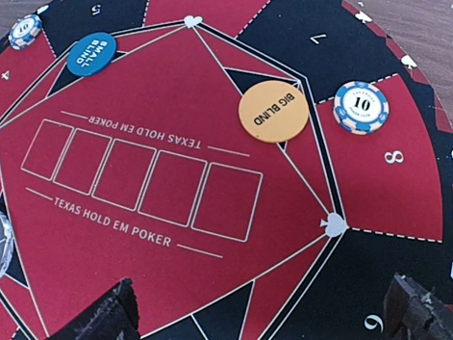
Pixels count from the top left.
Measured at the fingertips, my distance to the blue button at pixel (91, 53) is 25.0 centimeters.
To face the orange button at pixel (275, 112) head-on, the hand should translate 1.0 centimeters right and 0.6 centimeters up.
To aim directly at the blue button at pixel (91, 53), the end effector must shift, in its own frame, up.
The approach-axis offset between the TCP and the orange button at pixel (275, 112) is 14.9 centimeters.
